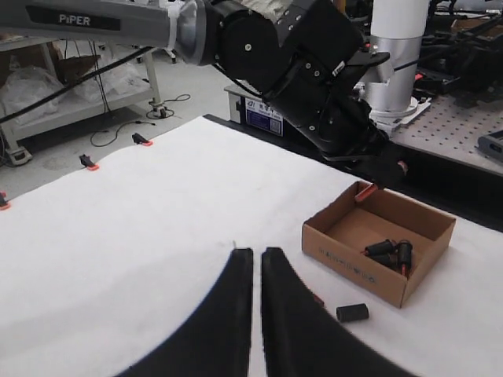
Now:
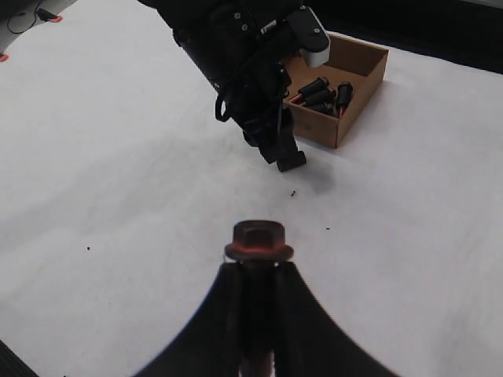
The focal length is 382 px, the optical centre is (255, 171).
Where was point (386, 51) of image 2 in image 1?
[453, 219]
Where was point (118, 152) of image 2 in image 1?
[178, 270]
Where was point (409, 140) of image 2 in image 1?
[481, 315]
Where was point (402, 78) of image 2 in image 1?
[468, 247]
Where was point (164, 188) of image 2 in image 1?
hidden
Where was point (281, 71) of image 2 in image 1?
moved
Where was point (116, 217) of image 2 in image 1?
hidden
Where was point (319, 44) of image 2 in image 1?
moved
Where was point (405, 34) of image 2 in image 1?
[468, 206]
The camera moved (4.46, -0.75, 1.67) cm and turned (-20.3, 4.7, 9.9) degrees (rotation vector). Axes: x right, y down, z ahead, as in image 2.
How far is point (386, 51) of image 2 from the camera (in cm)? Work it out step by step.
In image 1: (453, 219)
Lens distortion: small
Corrected for the turn = (453, 219) rotated by (20.3, -4.7, -9.9) degrees = (414, 51)
Disparity in x = 414 - 386 = 28 px
Pixels from centre = 414 - 255 = 159 px
Depth = (focal length * move right - pixels from centre * move ahead) / disparity = (382 * 4.46 - 159 * 1.67) / 28 = (1703.72 - 265.53) / 28 = 1438.19 / 28 = 51.4 cm
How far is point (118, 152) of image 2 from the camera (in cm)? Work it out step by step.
In image 1: (178, 270)
Lens distortion: small
Corrected for the turn = (178, 270) rotated by (20.3, -4.7, -9.9) degrees = (154, 148)
Disparity in x = 154 - 118 = 36 px
Pixels from centre = 154 - 255 = -101 px
Depth = (focal length * move right - pixels from centre * move ahead) / disparity = (382 * 4.46 - (-101) * 1.67) / 36 = (1703.72 - (-168.67)) / 36 = 1872.39 / 36 = 52.0 cm
